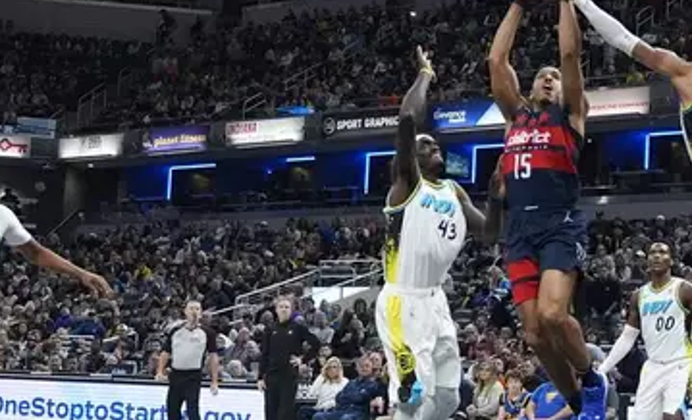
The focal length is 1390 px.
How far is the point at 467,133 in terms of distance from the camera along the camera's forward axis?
1357 inches

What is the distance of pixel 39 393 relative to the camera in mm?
22696

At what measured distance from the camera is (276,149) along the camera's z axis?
127 feet

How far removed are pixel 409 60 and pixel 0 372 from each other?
18265 millimetres

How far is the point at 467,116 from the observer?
33.9 metres

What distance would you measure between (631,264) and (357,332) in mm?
5739

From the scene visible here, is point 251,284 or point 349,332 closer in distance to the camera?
point 349,332

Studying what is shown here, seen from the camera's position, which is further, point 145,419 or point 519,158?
point 145,419

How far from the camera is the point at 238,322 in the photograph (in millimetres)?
27105

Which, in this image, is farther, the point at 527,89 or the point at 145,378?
the point at 527,89

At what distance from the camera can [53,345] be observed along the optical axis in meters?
26.4

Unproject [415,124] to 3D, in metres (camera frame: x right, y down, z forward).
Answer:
(0.41, -0.50, 8.16)

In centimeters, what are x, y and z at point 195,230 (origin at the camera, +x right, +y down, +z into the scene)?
(-411, 55, 3782)

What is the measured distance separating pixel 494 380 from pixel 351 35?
81.2 ft

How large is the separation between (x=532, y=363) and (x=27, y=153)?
26.9m

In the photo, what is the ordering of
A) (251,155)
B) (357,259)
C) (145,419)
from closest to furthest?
1. (145,419)
2. (357,259)
3. (251,155)

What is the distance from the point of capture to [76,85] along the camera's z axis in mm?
45098

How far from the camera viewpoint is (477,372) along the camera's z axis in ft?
59.6

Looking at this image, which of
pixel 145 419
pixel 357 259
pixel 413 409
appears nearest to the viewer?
pixel 413 409

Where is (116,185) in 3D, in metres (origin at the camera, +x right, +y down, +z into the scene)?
(-7.58, -0.80, 45.76)

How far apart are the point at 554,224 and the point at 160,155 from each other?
32.6m

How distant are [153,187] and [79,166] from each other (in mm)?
2469

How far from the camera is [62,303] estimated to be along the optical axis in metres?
32.4
